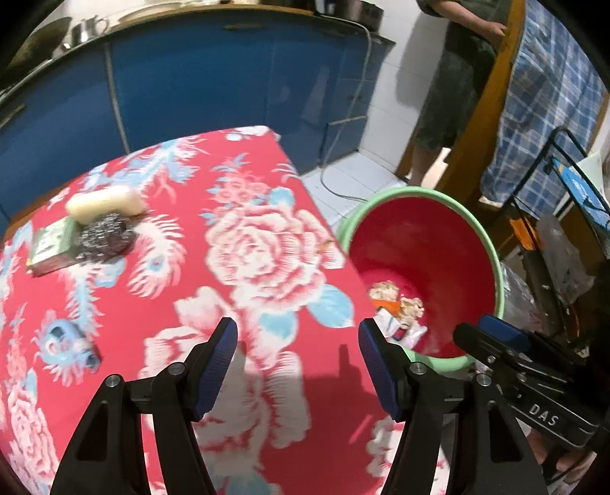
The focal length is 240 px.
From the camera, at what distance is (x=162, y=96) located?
39.9 cm

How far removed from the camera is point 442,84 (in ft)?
1.90

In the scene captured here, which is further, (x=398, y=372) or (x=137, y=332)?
(x=137, y=332)

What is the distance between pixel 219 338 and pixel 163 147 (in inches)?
13.01

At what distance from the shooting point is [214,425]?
0.400 ft

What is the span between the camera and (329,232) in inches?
8.89

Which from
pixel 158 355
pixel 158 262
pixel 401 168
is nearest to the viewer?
pixel 158 355

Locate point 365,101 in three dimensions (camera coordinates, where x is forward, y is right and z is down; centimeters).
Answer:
(104.6, 35.8, -87.7)

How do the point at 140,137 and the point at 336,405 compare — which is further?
the point at 140,137

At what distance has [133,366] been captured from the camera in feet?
0.43

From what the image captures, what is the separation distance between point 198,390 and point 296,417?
96 mm

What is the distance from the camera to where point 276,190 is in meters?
0.25

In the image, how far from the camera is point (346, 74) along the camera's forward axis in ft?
2.58

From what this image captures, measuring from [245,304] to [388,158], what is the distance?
1418 millimetres

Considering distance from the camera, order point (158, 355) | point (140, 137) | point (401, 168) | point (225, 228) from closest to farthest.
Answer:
1. point (158, 355)
2. point (225, 228)
3. point (140, 137)
4. point (401, 168)

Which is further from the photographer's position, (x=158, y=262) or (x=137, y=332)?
(x=158, y=262)

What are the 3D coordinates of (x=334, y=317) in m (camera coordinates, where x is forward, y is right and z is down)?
(0.176, 0.027, 0.044)

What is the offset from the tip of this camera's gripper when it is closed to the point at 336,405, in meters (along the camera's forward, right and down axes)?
(0.009, 0.026, 0.065)

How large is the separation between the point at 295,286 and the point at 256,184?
133mm

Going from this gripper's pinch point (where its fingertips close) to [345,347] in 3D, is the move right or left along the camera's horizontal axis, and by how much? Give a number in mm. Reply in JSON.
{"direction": "right", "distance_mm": 34}

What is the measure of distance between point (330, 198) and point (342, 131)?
394 millimetres

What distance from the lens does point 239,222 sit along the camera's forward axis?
217 millimetres

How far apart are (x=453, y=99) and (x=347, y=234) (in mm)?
851

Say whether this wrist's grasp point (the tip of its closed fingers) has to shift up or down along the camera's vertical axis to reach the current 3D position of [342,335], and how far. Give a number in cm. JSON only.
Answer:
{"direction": "down", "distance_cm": 2.1}

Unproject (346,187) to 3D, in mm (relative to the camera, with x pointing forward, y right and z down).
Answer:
(1164, 239, -379)

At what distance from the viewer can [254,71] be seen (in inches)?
20.75

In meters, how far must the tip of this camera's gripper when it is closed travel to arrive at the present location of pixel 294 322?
0.04
